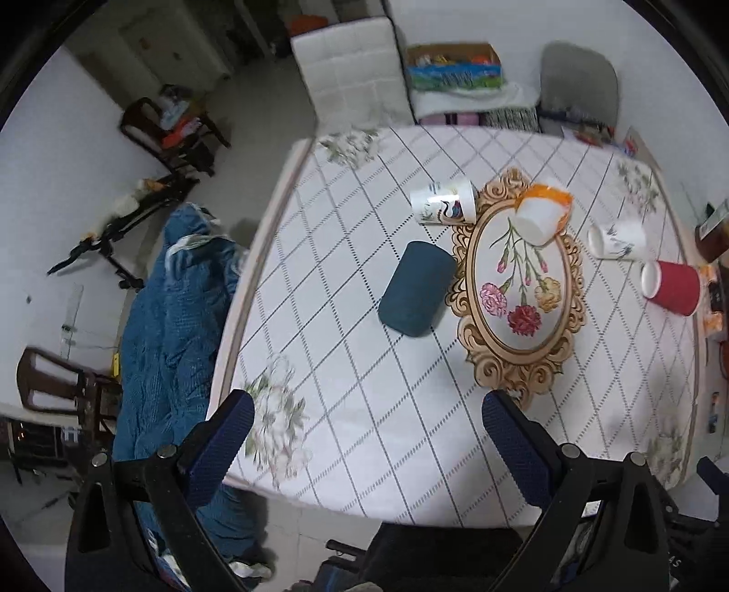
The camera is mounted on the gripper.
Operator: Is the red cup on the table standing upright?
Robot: No, the red cup is lying on its side.
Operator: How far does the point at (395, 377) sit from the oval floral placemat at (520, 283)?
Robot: Around 21.7 cm.
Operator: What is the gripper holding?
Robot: Nothing, it is empty.
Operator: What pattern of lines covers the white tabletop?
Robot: The tabletop is covered with a diamond-shaped lattice of crossing lines.
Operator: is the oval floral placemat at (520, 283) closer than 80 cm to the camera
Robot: Yes
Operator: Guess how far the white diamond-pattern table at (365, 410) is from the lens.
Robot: Roughly 34.7 cm.
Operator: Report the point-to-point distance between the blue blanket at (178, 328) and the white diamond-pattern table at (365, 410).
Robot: roughly 73.1 cm
